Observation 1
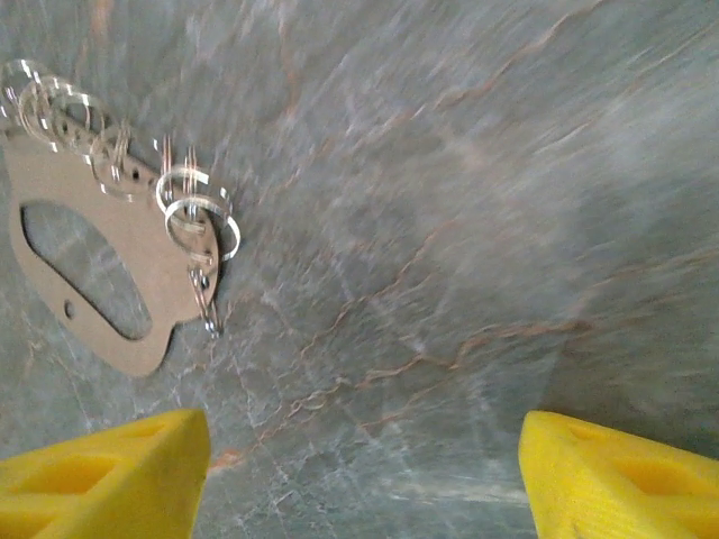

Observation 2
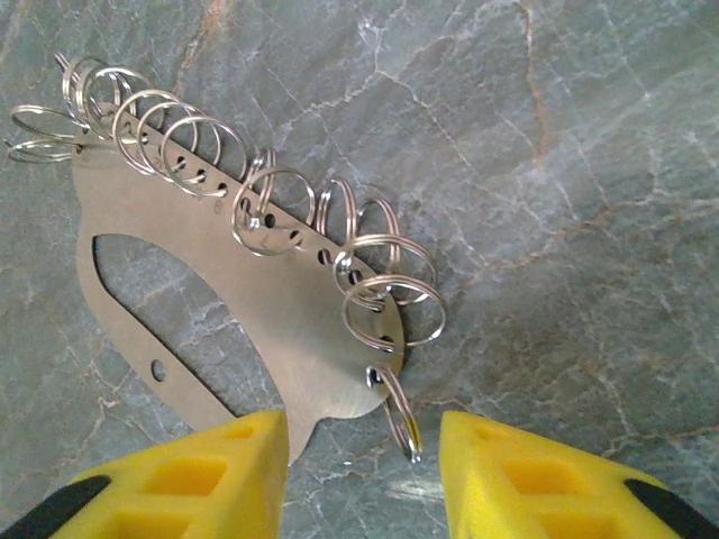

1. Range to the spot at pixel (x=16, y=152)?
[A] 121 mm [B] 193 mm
[B]
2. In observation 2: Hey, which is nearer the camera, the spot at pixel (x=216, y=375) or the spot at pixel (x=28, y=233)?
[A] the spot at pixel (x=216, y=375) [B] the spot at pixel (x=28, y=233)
[A]
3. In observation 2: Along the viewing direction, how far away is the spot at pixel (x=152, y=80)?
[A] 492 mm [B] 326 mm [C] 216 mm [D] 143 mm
[D]
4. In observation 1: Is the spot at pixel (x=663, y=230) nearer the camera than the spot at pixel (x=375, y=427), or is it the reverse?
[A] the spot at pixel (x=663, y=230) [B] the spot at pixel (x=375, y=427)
[A]
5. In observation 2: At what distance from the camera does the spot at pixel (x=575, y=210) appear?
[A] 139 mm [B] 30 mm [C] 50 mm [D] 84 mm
[D]
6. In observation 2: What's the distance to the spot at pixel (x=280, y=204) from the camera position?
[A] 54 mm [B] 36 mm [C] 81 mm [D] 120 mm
[D]
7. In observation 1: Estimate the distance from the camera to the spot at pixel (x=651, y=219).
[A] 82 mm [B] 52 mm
[A]
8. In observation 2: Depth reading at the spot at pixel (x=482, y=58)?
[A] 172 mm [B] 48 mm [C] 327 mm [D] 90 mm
[D]
